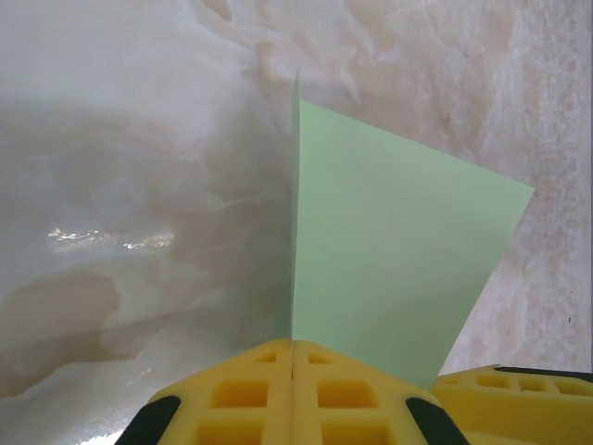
**Work out how much farther point (469, 135) lies from the camera than point (223, 46) does. A rough figure will do.**
12 cm.

**What's the depth of point (344, 83) in this frame? A rough figure will do.**
16 cm.

**Is it point (88, 361) or point (396, 56) that's closer to the camera?**
Point (88, 361).

**is point (251, 316) closer than 30 cm to the camera
True or false?**
True.

